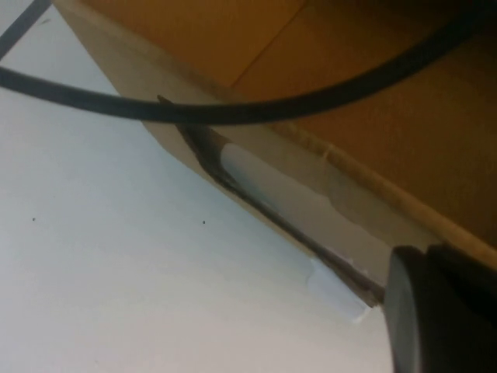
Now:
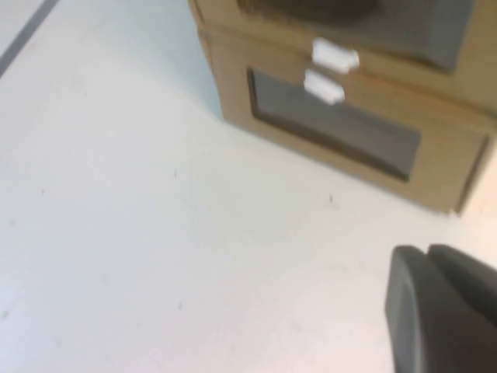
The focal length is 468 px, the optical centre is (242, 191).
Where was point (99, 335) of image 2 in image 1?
out of view
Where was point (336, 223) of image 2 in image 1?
hidden
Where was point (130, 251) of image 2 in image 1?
[139, 317]
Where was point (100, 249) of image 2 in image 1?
[101, 308]
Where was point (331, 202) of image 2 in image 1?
hidden
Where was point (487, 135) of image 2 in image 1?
out of view
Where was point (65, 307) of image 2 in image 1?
out of view
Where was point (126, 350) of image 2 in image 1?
out of view
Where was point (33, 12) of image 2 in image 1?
out of view
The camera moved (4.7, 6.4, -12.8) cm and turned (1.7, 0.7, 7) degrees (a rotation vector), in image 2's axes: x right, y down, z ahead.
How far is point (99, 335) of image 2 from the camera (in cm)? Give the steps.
In image 1: out of view, so can't triangulate
Estimated depth ≈ 48.7 cm
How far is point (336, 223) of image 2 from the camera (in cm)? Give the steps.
In image 1: hidden, so can't triangulate
Estimated depth ≈ 49.3 cm
